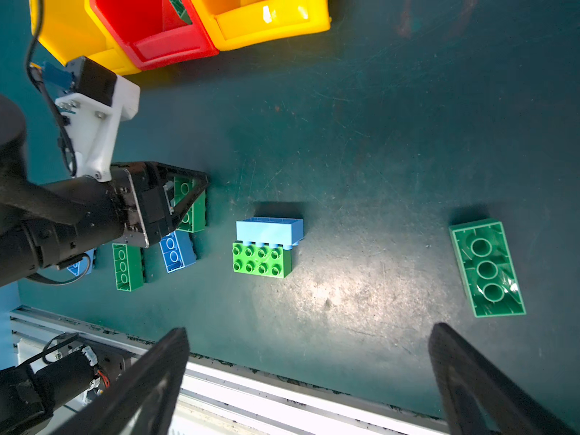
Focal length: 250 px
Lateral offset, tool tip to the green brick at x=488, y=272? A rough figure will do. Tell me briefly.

Around 6 inches right.

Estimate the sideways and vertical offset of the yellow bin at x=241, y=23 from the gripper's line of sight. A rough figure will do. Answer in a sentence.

Move the gripper 2 inches left and 5 inches up.

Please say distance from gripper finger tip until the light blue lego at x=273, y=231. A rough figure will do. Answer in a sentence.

It's 6 inches.

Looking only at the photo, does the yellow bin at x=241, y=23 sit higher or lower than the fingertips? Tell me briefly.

In the photo, the yellow bin at x=241, y=23 appears higher than the fingertips.

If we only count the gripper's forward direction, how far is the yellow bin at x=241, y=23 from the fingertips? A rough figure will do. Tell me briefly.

8 inches in the pointing direction.

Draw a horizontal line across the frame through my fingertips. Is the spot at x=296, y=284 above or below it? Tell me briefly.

The spot at x=296, y=284 appears above the fingertips in the frame.

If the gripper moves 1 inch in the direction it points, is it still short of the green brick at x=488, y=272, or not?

Yes.

